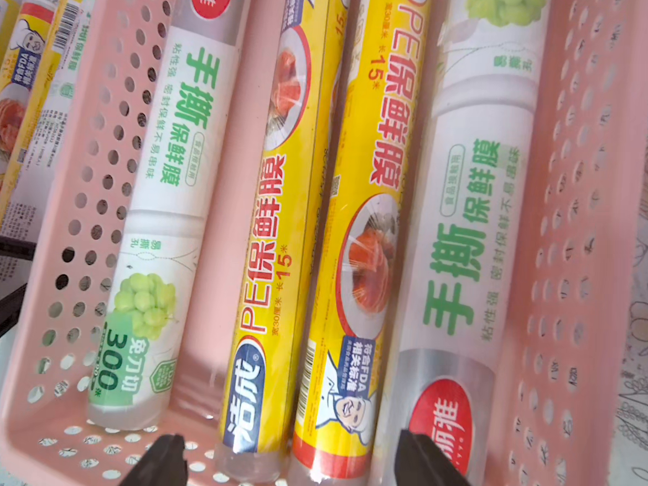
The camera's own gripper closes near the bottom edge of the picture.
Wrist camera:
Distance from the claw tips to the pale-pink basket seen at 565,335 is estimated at 0.12m.
